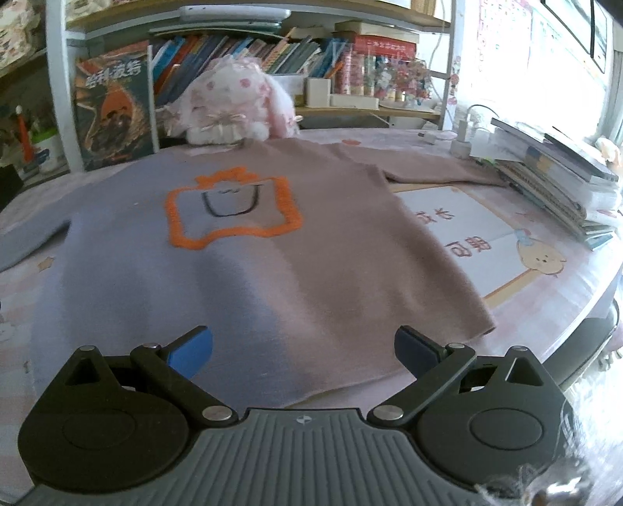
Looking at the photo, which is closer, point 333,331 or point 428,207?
point 333,331

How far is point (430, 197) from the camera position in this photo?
0.352 meters

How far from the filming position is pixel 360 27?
0.533 m

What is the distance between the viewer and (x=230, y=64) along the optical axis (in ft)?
1.345

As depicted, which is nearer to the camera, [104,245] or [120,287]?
[120,287]

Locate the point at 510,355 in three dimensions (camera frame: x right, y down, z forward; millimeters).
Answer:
(67, 31, 72)

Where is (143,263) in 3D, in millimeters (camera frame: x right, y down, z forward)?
(-137, 4, 227)

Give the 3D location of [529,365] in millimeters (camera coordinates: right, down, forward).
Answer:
(70, 33, 64)

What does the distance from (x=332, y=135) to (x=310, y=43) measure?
0.254 meters

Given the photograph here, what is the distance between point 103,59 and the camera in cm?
34.9

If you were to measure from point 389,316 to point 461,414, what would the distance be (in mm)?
145

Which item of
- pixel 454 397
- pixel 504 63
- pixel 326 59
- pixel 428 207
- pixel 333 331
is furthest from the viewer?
pixel 504 63

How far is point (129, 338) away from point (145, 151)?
41.6 centimetres

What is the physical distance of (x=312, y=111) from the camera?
1.927 feet

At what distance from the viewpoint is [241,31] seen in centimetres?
44.5

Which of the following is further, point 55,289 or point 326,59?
point 326,59

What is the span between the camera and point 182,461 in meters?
0.040

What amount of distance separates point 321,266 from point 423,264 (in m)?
0.088

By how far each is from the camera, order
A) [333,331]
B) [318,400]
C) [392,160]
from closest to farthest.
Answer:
[318,400], [333,331], [392,160]

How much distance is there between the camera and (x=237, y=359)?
15.8 cm

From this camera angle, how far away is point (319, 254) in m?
0.244

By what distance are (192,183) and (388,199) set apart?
0.800ft

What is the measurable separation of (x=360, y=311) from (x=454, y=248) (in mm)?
144
